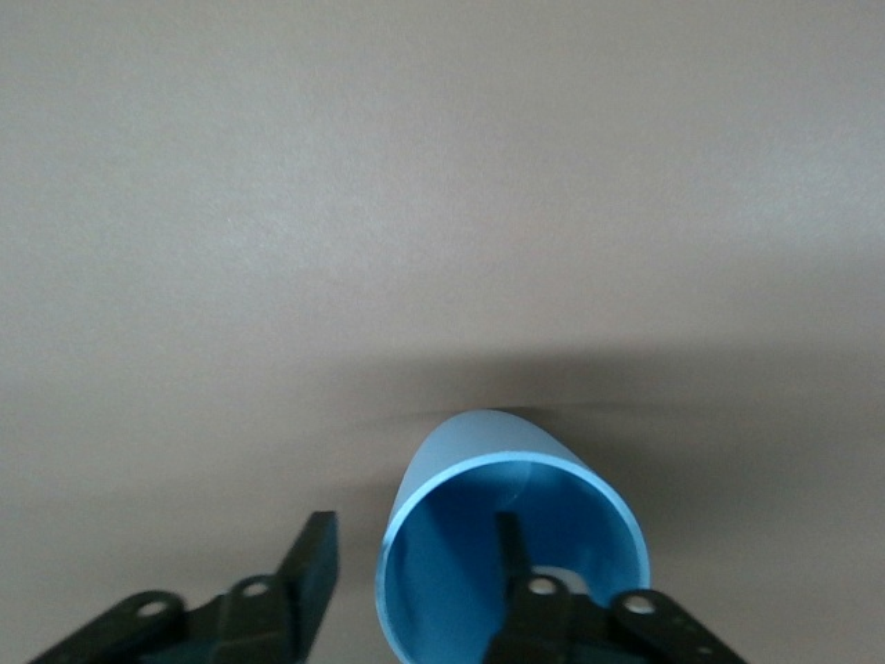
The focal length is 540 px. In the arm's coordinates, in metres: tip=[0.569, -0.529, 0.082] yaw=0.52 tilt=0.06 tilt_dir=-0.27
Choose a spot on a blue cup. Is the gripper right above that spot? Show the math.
Blue cup: at (573, 512)
Spot straight below the gripper: (416, 448)
Offset right in the image ≈ 0.059 m
Offset up in the image ≈ -0.008 m
Image right, in the arm's axes = (cos(yaw), sin(yaw)) = (cos(0.52), sin(0.52)) = (0.868, 0.497)
Image up, in the arm's axes = (-sin(yaw), cos(yaw)) = (-0.497, 0.868)
Move = offset right · image right + offset up · image up = 0.059 · (0.868, 0.497) + (-0.008) · (-0.497, 0.868) = (0.055, 0.022) m
Goal = tip + move = (0.569, -0.529) + (0.055, 0.022) = (0.624, -0.507) m
Length of the move = √(0.055² + 0.022²) = 0.059 m
Lined up (within 0.02 m)? 0.059 ≥ 0.02, so no
